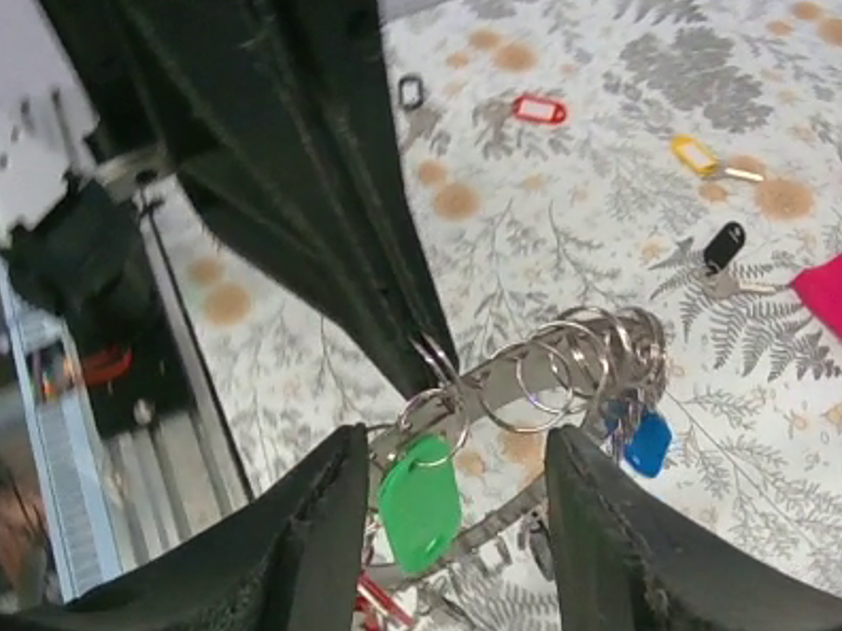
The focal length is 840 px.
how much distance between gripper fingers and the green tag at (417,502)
about 54 millimetres

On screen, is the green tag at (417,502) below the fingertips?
yes

